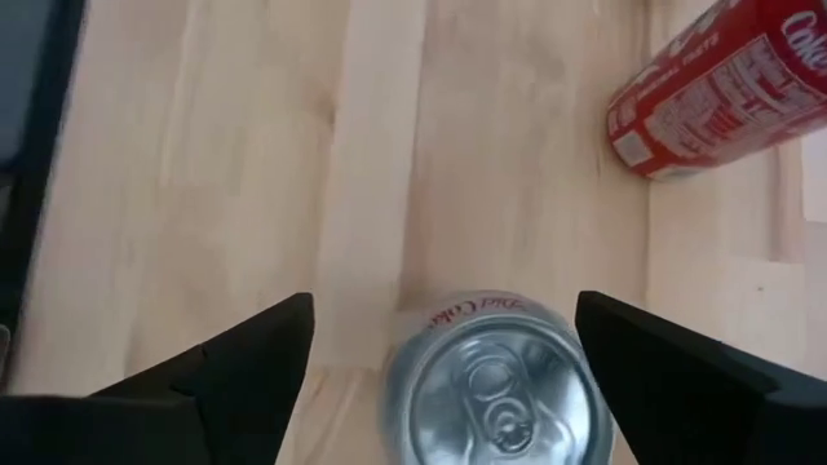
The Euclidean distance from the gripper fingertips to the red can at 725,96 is 14 cm.
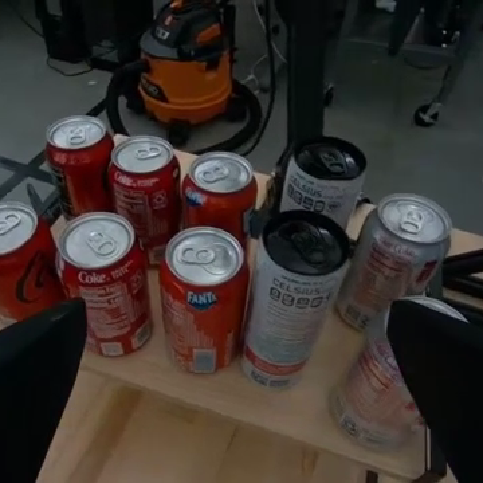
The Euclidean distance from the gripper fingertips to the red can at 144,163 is 29 cm.
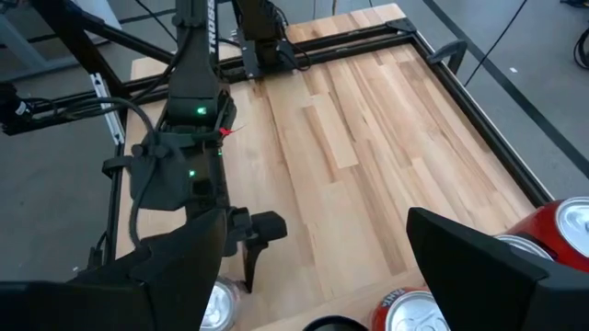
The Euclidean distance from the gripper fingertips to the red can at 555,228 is 22 cm.
